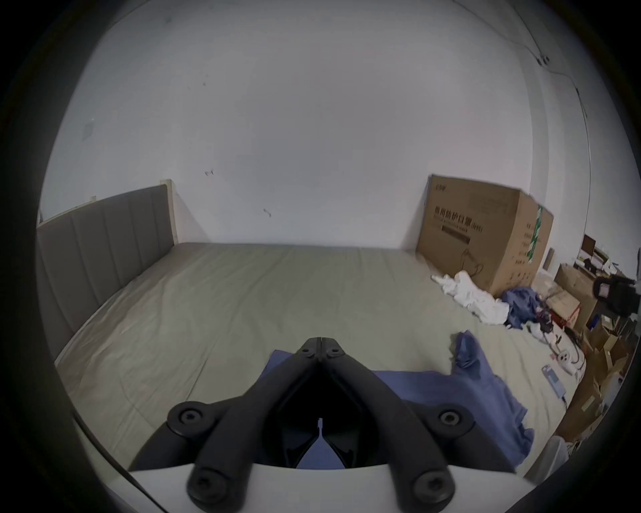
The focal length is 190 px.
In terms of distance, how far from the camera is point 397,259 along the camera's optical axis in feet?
3.102

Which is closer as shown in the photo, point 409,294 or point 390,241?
point 409,294

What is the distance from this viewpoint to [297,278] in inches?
26.90

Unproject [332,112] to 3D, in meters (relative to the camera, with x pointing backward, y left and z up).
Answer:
(-0.772, -0.057, 0.731)

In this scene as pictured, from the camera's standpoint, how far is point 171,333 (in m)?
0.360

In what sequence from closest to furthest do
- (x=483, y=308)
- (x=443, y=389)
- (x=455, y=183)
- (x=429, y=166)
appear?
(x=443, y=389) < (x=483, y=308) < (x=455, y=183) < (x=429, y=166)

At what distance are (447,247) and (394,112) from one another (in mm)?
779

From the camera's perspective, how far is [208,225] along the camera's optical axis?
93.9cm

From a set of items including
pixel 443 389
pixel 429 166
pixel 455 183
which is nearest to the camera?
pixel 443 389

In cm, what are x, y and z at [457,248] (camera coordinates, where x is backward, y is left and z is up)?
(-75.8, -65.8, 3.9)

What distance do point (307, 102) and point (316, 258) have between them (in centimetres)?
79.3

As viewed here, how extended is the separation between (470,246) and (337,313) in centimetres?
67.4

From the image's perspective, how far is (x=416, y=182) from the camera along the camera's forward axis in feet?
3.143

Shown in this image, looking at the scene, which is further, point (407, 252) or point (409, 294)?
point (407, 252)

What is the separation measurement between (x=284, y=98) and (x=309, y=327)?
102.2 centimetres

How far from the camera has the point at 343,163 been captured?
0.891m

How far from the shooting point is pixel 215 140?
76.3 centimetres

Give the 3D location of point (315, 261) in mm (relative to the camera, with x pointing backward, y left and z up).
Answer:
(-835, 22, -20)

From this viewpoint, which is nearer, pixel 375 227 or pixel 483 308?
pixel 483 308

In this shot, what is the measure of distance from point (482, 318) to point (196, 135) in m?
1.527

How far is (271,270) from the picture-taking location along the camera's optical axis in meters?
0.727

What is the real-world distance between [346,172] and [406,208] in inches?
16.44

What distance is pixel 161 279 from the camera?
562 millimetres
